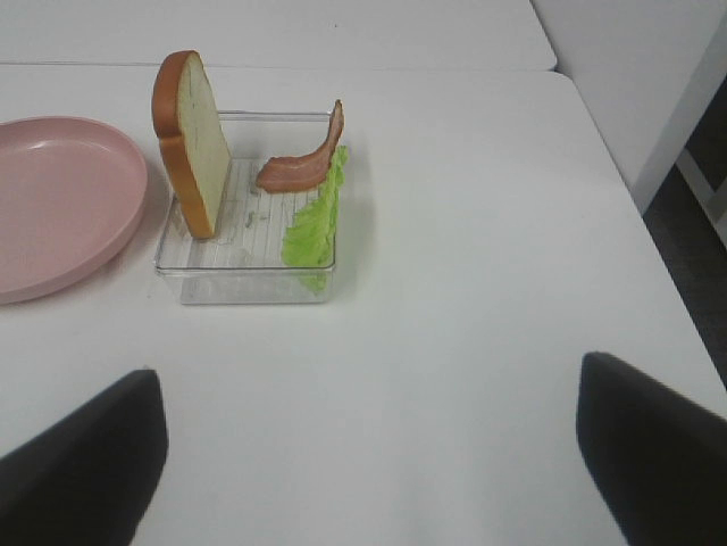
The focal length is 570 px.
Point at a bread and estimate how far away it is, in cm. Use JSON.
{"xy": [195, 152], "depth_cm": 43.8}
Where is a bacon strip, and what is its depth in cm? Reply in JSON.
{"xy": [301, 173], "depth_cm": 53.4}
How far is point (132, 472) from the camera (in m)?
0.104
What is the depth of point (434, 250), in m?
0.488
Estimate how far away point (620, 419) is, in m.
0.103
